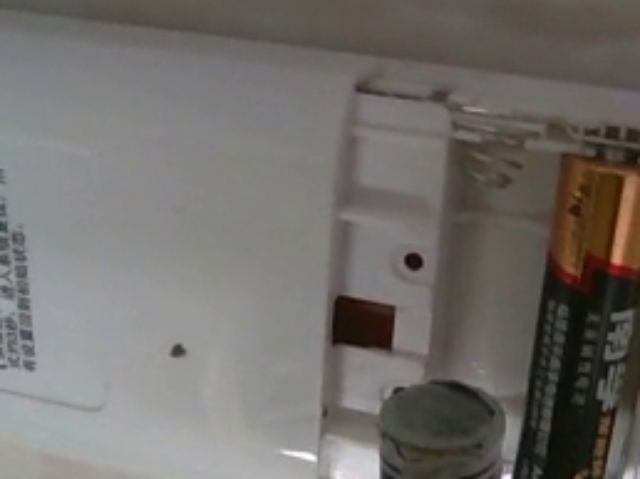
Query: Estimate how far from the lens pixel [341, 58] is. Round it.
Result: Approx. 0.11 metres
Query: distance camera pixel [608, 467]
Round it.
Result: Approx. 0.11 metres
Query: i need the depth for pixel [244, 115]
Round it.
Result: Approx. 0.10 metres
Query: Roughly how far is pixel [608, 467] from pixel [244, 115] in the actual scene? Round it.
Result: Approx. 0.06 metres
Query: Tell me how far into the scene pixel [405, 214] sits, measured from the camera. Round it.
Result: Approx. 0.10 metres
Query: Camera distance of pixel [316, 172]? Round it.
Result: Approx. 0.10 metres
